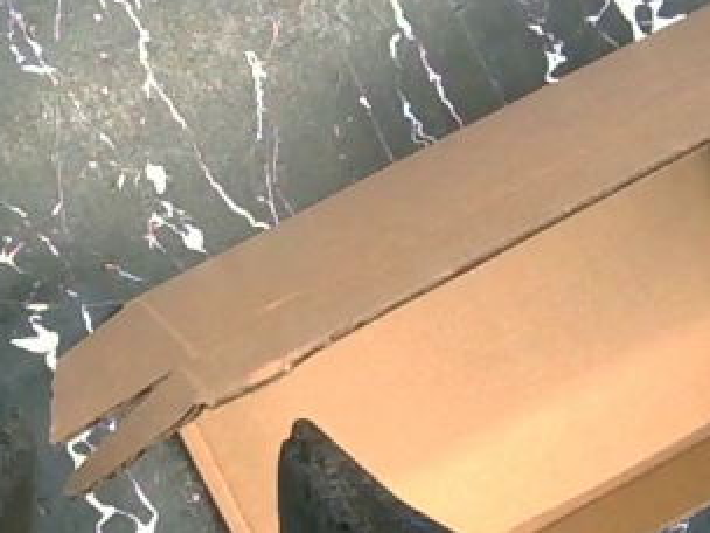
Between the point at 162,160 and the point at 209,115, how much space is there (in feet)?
0.065

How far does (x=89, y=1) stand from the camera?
0.299 m

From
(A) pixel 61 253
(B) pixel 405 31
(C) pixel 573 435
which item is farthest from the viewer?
(C) pixel 573 435

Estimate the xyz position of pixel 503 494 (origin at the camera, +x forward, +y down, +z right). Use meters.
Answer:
(0.343, 0.075, 0.047)

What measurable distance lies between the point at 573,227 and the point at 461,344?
0.053m

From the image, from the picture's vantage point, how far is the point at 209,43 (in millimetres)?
310

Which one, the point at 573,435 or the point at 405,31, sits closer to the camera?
the point at 405,31

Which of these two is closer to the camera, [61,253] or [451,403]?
[61,253]

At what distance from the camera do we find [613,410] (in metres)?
0.353

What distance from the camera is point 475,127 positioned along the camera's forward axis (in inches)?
11.95

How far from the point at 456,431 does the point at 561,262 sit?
64 mm

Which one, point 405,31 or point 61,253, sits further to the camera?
point 405,31

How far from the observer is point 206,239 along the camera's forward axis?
31.4cm

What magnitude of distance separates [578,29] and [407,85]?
6.0 cm

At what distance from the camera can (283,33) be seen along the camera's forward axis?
1.038ft

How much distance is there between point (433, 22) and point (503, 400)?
123 millimetres

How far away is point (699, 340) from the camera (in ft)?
1.181

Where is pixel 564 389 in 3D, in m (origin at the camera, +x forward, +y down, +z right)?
(0.348, 0.041, 0.066)

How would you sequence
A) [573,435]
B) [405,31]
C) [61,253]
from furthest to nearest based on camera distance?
[573,435]
[405,31]
[61,253]

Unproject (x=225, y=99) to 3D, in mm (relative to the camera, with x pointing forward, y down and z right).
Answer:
(312, -51, -41)

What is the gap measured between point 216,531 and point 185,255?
0.089 meters

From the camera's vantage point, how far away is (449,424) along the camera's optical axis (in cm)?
33.7

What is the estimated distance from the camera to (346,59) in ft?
1.058
